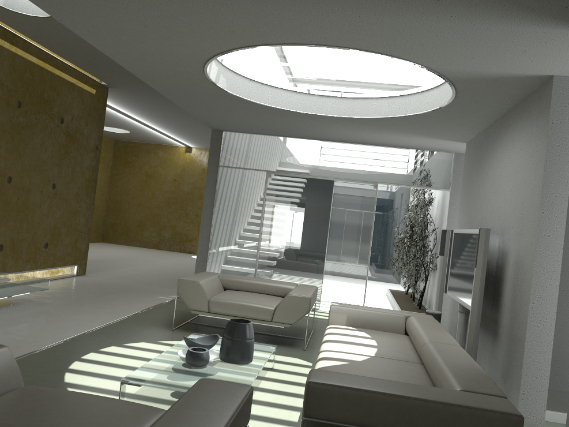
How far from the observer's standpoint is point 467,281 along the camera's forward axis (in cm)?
508

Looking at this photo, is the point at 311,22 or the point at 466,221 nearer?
the point at 311,22

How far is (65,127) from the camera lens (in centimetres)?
783

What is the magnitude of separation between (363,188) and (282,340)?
10.5ft

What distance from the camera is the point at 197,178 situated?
15859mm

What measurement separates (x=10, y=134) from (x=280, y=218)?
13.1 feet

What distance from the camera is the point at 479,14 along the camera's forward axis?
307cm

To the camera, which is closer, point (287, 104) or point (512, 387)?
point (512, 387)

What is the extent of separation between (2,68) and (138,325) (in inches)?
144

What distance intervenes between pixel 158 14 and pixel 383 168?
16.6 feet

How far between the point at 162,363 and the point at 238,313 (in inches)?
70.8

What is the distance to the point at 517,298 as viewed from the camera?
13.9 feet

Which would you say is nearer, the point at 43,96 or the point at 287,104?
the point at 287,104

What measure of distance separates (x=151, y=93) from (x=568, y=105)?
6.95 metres

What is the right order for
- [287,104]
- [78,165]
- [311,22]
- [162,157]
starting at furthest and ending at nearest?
[162,157] > [78,165] > [287,104] > [311,22]

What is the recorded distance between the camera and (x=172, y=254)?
14826 mm

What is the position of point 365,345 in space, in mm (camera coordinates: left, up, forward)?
(-640, -1043, 4033)

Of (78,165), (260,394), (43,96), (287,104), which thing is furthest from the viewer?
(78,165)

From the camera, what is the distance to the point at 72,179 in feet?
26.8

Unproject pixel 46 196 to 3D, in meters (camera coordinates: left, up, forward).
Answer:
(3.52, 0.25, 7.55)

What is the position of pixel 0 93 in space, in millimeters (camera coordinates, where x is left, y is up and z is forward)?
(3543, 1491, 6363)

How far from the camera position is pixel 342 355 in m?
3.65

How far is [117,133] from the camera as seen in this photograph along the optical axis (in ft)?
48.1
